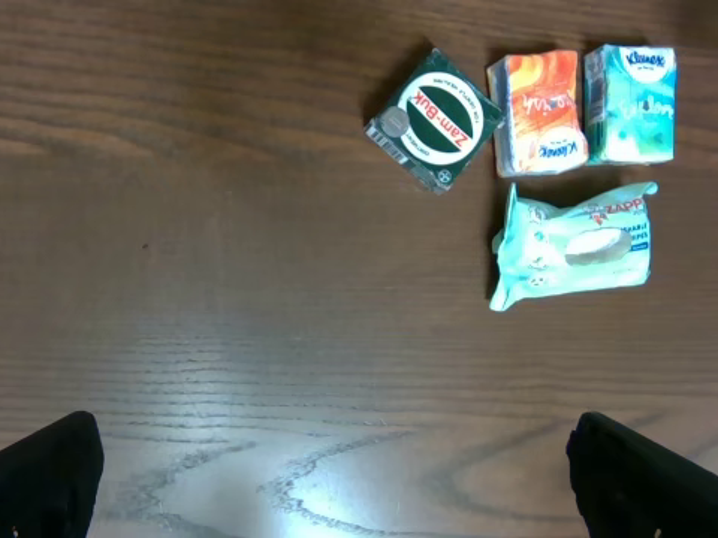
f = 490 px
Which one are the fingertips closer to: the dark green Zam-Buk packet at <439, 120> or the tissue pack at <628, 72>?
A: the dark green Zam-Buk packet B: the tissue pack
A
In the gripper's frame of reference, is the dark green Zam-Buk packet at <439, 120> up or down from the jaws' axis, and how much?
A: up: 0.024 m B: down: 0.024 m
A
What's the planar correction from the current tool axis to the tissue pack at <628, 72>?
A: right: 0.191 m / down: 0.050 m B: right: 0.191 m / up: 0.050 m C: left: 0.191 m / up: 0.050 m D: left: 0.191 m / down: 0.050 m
B
